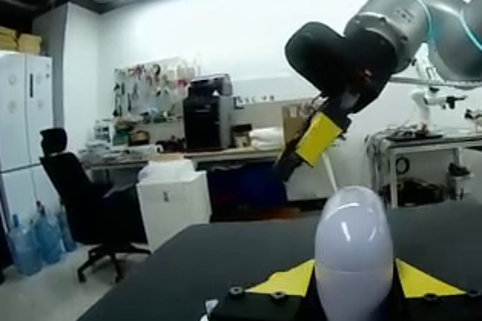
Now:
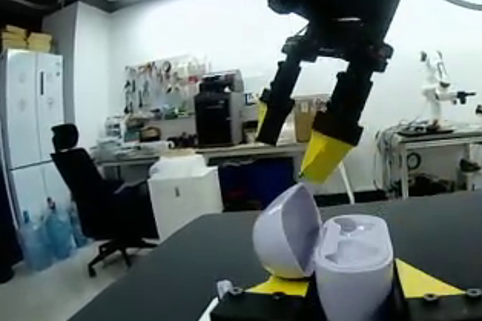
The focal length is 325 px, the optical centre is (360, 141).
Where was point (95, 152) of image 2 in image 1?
[84, 156]
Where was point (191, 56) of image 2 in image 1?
[180, 59]
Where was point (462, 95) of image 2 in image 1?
[451, 100]
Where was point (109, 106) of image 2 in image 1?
[98, 109]
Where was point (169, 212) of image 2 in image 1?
[158, 217]
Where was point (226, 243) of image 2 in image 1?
[221, 252]
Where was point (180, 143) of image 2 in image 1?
[169, 147]
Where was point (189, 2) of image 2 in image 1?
[179, 4]
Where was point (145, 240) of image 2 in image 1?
[134, 245]
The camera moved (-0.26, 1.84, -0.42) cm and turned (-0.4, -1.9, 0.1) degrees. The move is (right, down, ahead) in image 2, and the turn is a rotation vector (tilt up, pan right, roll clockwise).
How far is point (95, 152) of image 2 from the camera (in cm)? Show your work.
Match in image 1: (84, 156)
Lens distortion: too large to triangulate
Depth by eye ≈ 240.8 cm
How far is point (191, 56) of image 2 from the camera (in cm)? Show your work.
Match in image 1: (180, 59)
Lens distortion: too large to triangulate
Depth by eye ≈ 299.1 cm
